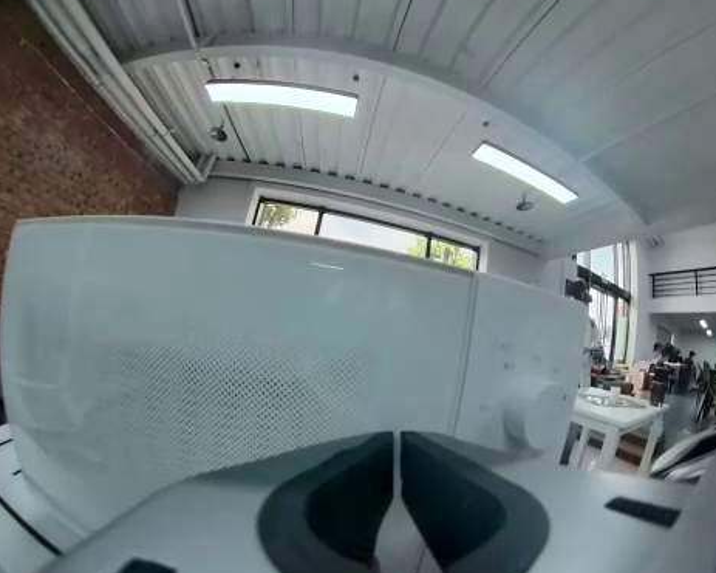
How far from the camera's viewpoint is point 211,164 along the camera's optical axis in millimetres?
2849

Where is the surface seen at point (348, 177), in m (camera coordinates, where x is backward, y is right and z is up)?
(-3.108, -0.149, 1.479)

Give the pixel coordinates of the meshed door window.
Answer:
[207, 361]

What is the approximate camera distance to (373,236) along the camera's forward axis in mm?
3476

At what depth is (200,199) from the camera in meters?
2.951

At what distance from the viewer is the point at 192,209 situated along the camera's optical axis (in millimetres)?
2910

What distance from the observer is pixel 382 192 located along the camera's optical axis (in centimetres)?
316.7

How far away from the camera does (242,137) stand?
2516mm

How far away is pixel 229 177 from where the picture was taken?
9.958ft

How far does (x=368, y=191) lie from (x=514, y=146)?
1.858 meters

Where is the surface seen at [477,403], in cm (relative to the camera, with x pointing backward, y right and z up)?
(-9.8, 5.9, -5.9)

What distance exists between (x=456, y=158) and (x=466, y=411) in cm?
284.0

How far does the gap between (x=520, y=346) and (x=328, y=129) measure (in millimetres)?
2783

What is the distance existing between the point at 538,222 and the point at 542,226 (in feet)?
0.532

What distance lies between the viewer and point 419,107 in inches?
71.16

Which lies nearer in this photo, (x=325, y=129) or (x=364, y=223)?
(x=325, y=129)

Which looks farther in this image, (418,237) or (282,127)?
(418,237)

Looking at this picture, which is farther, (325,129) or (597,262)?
(597,262)
